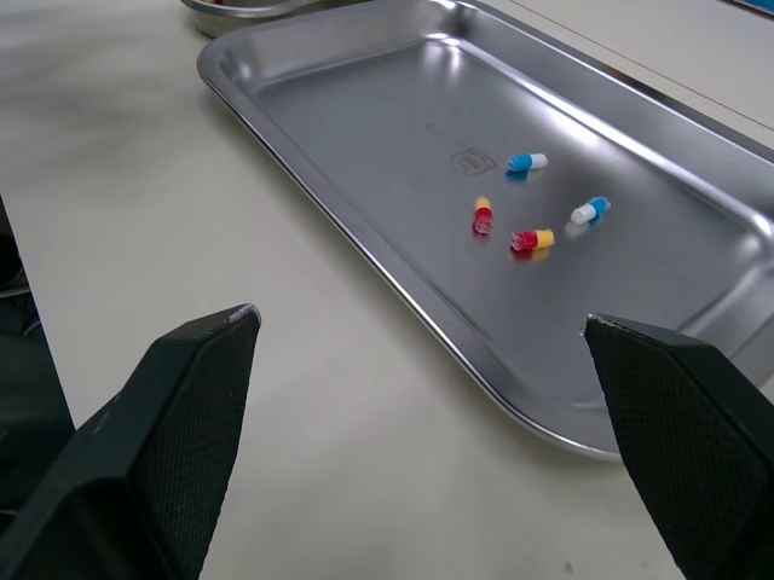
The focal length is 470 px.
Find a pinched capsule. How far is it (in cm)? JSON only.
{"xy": [538, 238], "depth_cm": 20.7}
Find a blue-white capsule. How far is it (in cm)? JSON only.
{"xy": [523, 162], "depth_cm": 24.3}
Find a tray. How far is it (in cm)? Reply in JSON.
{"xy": [396, 105], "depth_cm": 28.2}
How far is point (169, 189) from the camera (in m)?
0.23
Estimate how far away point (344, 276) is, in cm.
19.7
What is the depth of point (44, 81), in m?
0.28
